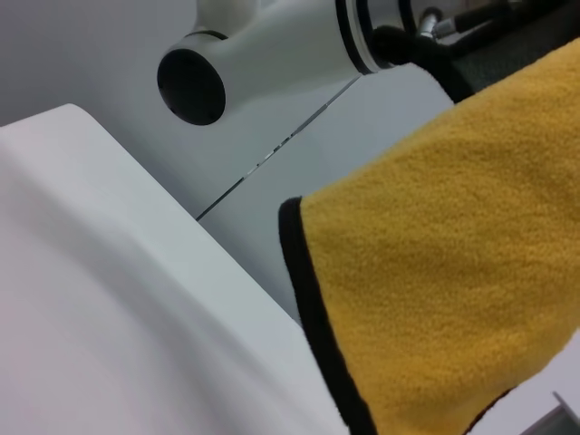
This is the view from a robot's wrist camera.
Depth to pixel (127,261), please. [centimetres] Looks like 48.1 cm.
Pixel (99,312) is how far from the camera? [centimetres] Its depth is about 39.5 cm.
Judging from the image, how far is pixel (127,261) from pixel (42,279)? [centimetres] Around 11.7 cm.
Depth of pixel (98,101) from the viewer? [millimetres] Close to 675 mm.
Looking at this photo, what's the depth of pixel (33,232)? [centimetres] Its depth is about 39.2 cm.
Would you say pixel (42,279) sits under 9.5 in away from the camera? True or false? False
